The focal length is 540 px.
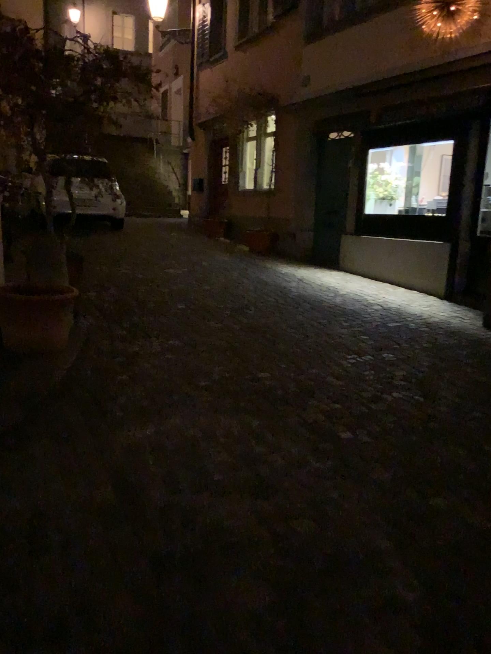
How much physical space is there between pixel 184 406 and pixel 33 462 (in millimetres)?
971

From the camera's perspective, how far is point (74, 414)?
10.2 feet

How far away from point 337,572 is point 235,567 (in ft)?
1.19

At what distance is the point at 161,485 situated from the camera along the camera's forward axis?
2416mm

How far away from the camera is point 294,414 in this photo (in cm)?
322

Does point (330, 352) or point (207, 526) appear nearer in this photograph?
point (207, 526)

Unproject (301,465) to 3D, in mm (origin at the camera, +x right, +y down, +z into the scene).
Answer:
(281, 713, 2662)

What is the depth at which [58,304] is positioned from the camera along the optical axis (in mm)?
3818

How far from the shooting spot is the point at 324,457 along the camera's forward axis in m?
2.75

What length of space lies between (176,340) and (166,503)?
228 centimetres

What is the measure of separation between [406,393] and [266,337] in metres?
1.41

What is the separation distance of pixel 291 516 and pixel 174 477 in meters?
0.58

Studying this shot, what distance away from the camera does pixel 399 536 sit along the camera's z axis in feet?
7.00

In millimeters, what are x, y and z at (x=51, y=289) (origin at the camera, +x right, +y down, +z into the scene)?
(-1352, -218, 3795)

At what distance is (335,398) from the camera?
346 cm

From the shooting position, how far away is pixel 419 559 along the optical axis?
2006 mm

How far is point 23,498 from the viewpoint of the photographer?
7.40 ft

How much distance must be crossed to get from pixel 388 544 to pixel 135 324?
322 cm

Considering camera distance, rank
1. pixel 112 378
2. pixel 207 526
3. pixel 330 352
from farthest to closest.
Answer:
1. pixel 330 352
2. pixel 112 378
3. pixel 207 526

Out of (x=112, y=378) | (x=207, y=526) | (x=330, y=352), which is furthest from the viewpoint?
(x=330, y=352)

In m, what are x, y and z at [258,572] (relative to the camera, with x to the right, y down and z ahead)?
(0.05, 0.89, 1.90)

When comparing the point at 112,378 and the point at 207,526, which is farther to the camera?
the point at 112,378
